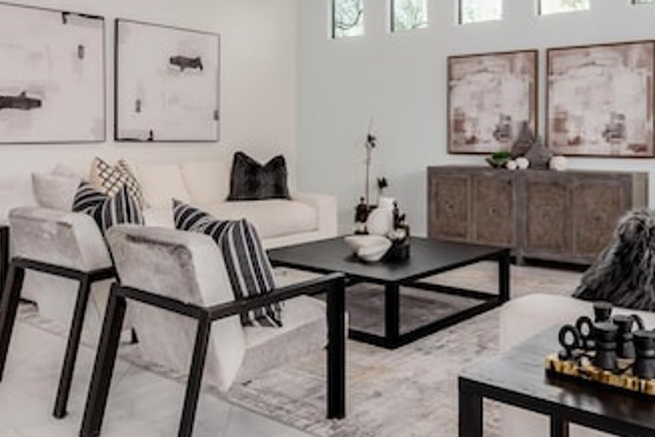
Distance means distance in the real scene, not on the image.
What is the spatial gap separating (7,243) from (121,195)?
2.15 meters

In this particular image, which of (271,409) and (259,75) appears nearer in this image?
(271,409)

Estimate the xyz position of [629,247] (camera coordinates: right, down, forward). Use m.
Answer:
(1.01, 0.10, 2.15)

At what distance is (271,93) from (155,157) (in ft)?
5.37

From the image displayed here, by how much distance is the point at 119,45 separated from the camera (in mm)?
6371

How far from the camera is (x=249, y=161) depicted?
681cm

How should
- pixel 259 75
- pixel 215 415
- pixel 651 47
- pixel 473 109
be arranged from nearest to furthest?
pixel 215 415 < pixel 651 47 < pixel 473 109 < pixel 259 75

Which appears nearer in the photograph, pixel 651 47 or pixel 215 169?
pixel 651 47

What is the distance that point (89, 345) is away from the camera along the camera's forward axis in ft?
13.0

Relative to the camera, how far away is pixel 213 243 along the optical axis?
8.17ft

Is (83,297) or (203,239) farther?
(83,297)

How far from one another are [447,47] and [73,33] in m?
3.47

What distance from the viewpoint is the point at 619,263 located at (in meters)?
2.17

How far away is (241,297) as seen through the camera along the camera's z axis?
2.56 m

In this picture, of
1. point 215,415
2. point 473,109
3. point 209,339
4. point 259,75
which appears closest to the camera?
point 209,339

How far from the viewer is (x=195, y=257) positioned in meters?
2.41

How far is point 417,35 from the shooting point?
682 centimetres

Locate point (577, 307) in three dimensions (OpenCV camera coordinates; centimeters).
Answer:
(83, 29, 218)

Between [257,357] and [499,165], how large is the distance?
3.92 m

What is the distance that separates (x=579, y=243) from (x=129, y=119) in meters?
4.26

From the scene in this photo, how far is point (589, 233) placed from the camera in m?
5.34

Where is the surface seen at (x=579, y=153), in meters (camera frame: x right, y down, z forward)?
(2.25, -0.57, 5.72)

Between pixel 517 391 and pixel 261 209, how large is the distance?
15.5ft
